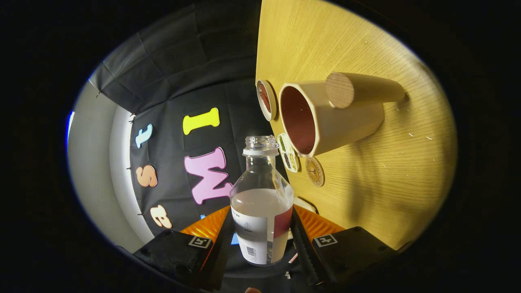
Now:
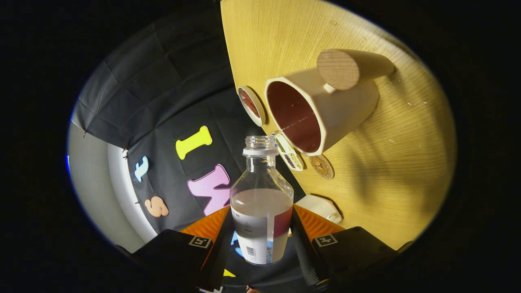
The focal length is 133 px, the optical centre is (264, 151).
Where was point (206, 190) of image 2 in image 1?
[201, 169]
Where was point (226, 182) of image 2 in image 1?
[222, 166]
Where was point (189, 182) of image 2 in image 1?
[186, 158]
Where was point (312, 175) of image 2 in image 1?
[304, 179]
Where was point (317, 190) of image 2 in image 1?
[305, 195]
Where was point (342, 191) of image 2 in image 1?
[328, 202]
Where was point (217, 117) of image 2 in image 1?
[230, 102]
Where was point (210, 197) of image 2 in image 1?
[202, 177]
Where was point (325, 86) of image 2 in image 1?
[329, 101]
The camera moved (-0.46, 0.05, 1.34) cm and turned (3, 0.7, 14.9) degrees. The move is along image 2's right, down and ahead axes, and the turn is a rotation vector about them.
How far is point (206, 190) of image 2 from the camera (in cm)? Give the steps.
Same point in image 1: (201, 169)
Lens distortion: too large to triangulate
Depth ≈ 73.7 cm
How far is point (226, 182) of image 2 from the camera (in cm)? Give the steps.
Same point in image 1: (222, 166)
Lens distortion: too large to triangulate
Depth ≈ 74.5 cm
